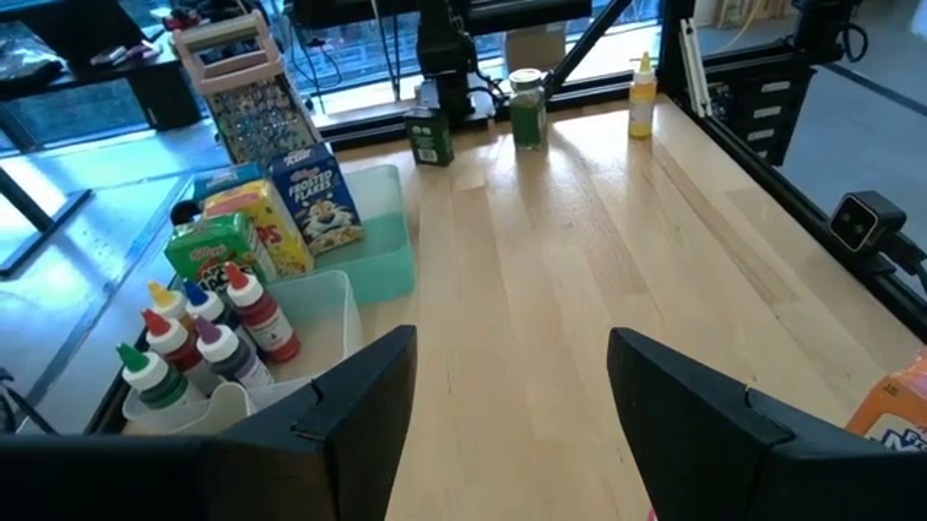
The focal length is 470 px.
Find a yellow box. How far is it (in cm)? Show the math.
Position in the image: (252, 200)
Opposite edges: (226, 191), (312, 258)
Apparent span = sqrt((312 - 226)^2 + (258 - 191)^2) = 109 px
Actual span: about 11.8 cm
Depth = focal length * actual span / apparent span = 470 * 11.8 / 109 = 50.9 cm
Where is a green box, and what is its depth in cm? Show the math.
Position in the image: (213, 240)
Opposite edges: (212, 217), (225, 286)
Apparent span = sqrt((225 - 212)^2 + (286 - 217)^2) = 70 px
Actual span: about 6.9 cm
Depth = focal length * actual span / apparent span = 470 * 6.9 / 70 = 46.3 cm
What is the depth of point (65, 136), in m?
3.28
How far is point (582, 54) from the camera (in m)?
0.74
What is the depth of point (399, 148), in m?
0.78
